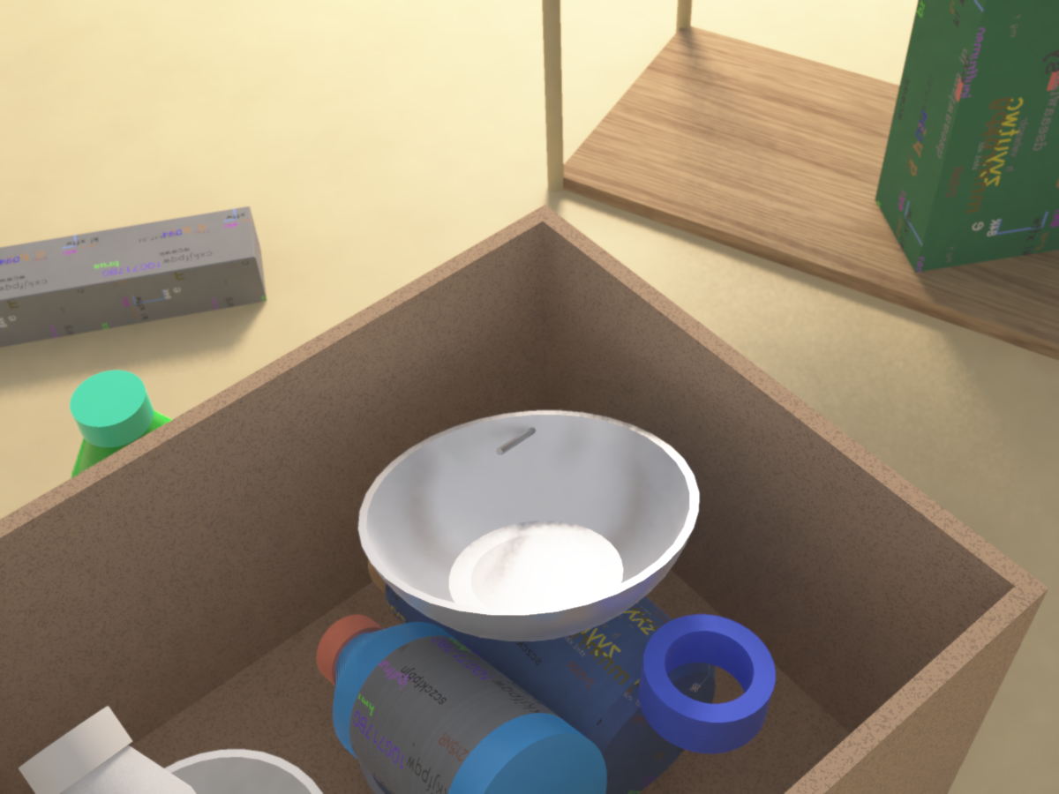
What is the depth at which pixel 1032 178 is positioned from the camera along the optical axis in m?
0.72

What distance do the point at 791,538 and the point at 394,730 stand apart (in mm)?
181

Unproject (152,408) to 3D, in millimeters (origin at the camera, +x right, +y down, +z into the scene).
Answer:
(-154, 5, 530)

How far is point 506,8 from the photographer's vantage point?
972mm

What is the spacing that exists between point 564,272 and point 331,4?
1.662ft

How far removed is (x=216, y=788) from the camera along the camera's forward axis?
47.4cm

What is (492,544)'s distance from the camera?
1.723ft

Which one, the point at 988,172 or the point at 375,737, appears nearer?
the point at 375,737

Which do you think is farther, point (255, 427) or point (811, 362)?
point (811, 362)

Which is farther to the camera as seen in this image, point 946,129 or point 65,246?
point 65,246

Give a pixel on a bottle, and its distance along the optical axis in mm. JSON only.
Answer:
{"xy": [446, 717], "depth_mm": 451}

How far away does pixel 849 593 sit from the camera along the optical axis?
52.0 cm

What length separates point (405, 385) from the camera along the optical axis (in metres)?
0.57

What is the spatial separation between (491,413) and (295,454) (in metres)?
0.11

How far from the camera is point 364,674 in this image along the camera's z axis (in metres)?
0.48

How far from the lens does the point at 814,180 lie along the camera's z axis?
816mm

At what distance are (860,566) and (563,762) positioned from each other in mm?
144

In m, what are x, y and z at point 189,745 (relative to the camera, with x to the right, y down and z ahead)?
(-0.154, 0.157, 0.588)
